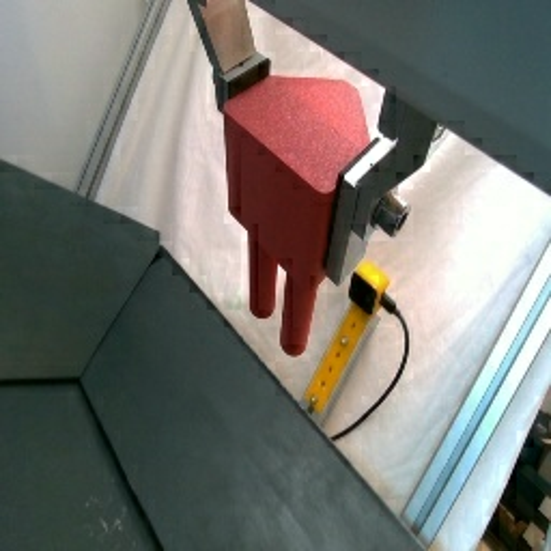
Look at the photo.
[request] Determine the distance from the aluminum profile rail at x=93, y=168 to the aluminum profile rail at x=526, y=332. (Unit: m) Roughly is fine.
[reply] 0.96
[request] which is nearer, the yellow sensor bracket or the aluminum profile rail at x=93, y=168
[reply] yellow sensor bracket
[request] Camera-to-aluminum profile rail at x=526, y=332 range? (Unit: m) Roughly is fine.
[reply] 0.40
